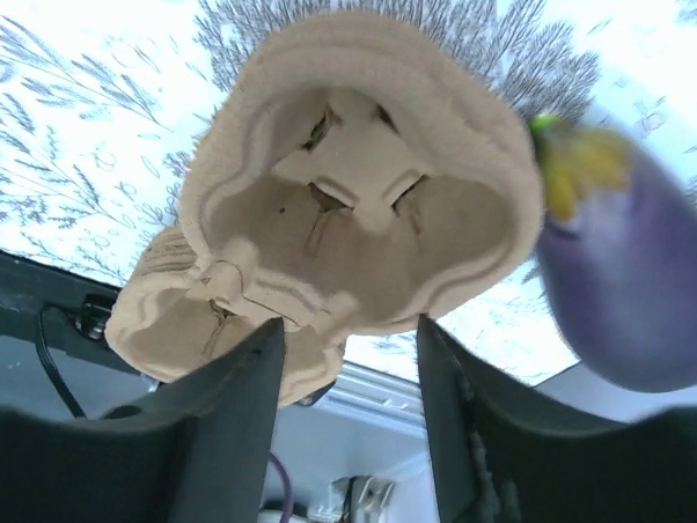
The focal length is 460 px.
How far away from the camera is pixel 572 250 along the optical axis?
0.534ft

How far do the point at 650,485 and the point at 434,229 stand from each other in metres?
0.138

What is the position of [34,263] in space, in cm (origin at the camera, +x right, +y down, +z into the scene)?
(-20.8, 0.1, 30.0)

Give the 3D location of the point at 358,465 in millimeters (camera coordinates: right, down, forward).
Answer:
(12, 253, 558)

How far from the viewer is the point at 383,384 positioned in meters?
0.384

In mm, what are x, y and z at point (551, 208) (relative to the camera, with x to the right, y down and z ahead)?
(72, -19, 159)

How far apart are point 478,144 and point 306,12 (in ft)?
0.292

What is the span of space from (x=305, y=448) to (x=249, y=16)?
18.79 inches

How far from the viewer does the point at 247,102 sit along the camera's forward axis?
0.117 metres

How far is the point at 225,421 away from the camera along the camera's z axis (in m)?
0.086

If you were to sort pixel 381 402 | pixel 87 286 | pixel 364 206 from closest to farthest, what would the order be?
pixel 364 206 < pixel 87 286 < pixel 381 402

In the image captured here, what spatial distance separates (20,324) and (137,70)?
0.282 meters

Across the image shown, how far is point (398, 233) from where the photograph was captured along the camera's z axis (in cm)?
19.1

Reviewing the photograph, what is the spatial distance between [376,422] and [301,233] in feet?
1.030

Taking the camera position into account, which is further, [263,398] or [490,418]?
[263,398]

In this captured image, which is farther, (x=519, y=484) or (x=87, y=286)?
(x=87, y=286)

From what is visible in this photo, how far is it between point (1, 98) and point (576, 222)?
0.809 feet

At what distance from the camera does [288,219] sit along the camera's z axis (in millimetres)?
186

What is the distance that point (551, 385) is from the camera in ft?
1.186

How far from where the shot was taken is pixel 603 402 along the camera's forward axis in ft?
1.128

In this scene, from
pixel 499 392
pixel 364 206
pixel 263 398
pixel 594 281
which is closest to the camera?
pixel 499 392

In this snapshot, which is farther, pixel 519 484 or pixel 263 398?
pixel 263 398

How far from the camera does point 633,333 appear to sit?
173 millimetres
